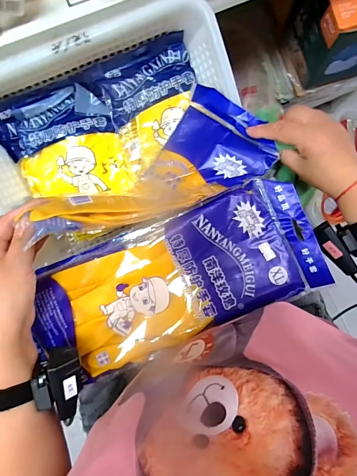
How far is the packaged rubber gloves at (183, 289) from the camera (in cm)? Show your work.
Edges: (34, 337), (312, 226)
Physical size ≈ 35.5 cm
Size in pixels = sqrt((312 - 34)^2 + (337 - 226)^2) = 299 px
Focal length ≈ 310 px
Distance from the camera = focal length * physical size / size in pixels = 310 * 35.5 / 299 = 36.8 cm
